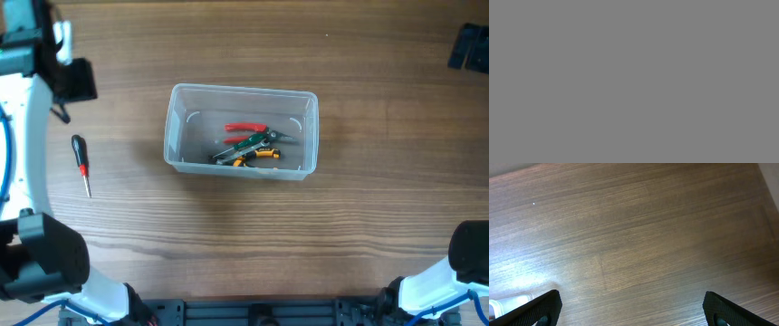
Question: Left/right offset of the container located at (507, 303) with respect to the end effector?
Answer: 31.0 cm left.

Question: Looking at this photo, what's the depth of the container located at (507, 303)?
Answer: 35.9 cm.

